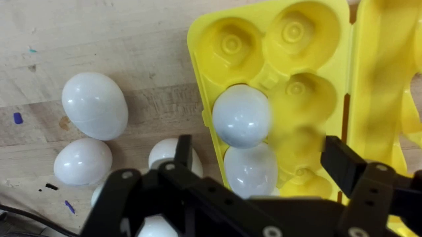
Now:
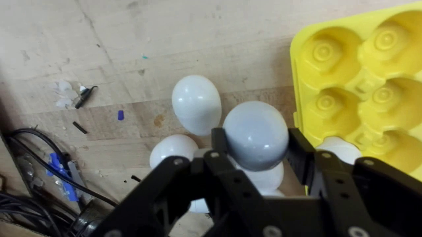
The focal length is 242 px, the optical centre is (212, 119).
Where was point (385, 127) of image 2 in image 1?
[296, 124]
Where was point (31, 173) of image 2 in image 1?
out of view
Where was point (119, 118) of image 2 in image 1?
[17, 122]
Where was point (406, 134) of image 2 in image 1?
[316, 129]
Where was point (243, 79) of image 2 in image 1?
[151, 75]
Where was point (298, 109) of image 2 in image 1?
[205, 108]
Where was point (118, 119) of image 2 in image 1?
[16, 122]
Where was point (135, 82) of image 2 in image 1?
[27, 79]
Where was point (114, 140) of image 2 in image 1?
[17, 146]
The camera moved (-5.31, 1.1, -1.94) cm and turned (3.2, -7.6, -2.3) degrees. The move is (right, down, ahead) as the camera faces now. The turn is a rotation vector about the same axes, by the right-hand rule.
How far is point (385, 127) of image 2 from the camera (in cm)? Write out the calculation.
Same point in image 1: (296, 124)
Lens distortion: small
Without the rotation = (296, 124) rotated by (-3.2, 7.6, 2.3) degrees = (334, 143)
Disparity in x = 334 - 385 = -51 px
Pixels from centre = 334 - 212 = 122 px
Depth = (focal length * move right - pixels from centre * move ahead) / disparity = (242 * (-5.31) - 122 * (-1.94)) / (-51) = (-1285.02 - (-236.68)) / (-51) = -1048.34 / (-51) = 20.6 cm
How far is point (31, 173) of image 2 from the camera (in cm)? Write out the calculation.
Same point in image 1: out of view, so can't triangulate
Depth ~ 35.8 cm
